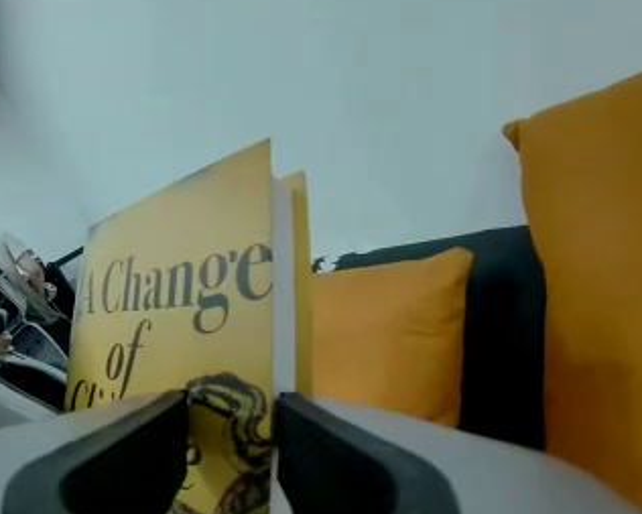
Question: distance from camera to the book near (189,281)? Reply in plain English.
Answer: The depth at the book near (189,281) is 0.114 metres.

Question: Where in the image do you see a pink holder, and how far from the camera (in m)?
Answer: I don't see the pink holder anywhere in the frame.

